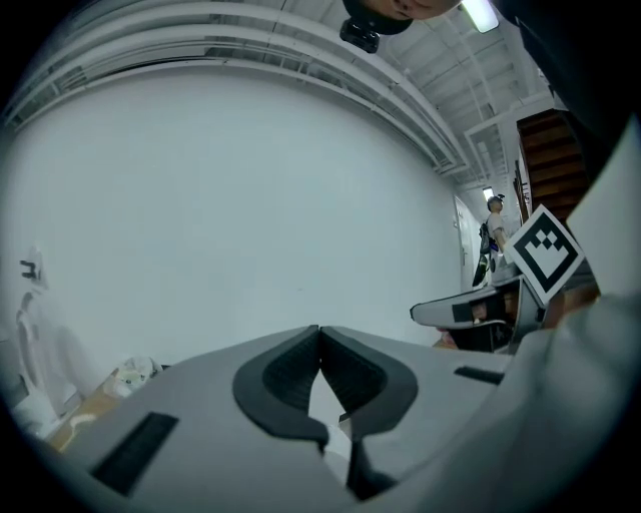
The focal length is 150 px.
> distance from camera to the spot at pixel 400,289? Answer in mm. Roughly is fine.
1126
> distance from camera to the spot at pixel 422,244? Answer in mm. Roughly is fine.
1363
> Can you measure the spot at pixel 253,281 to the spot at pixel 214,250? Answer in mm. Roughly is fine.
220
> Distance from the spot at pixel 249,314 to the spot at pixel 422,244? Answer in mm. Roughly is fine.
1580
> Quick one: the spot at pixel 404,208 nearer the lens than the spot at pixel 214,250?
No
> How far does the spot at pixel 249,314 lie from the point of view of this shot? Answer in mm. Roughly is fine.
623
